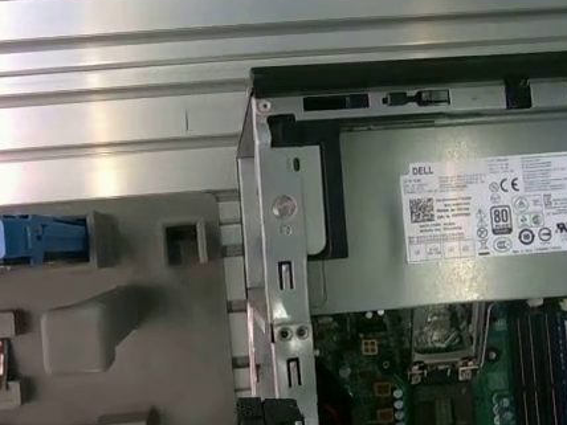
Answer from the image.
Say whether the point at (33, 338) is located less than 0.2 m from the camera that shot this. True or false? False
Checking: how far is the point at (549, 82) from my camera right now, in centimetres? 22.9 cm
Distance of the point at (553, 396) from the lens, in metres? 0.374 m
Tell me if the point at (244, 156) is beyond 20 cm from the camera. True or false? True
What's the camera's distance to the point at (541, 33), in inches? 16.4 in
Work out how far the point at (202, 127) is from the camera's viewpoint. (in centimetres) 37.9 cm
